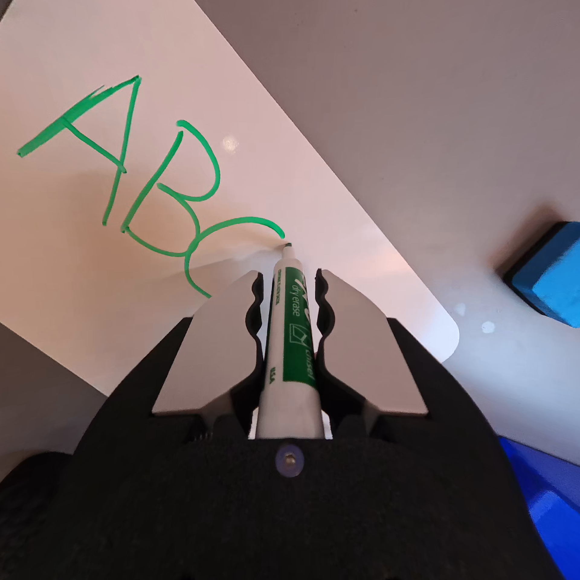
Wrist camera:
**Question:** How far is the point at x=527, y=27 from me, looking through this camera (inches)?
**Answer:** It's 5.0 inches away.

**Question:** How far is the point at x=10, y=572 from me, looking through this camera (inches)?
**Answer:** It's 8.7 inches away.

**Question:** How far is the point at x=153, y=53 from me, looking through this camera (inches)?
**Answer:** It's 5.0 inches away.

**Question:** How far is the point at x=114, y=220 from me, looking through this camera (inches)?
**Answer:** It's 6.0 inches away.

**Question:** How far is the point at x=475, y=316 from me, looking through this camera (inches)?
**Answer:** It's 6.9 inches away.

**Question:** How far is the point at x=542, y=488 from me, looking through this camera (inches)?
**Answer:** It's 6.2 inches away.

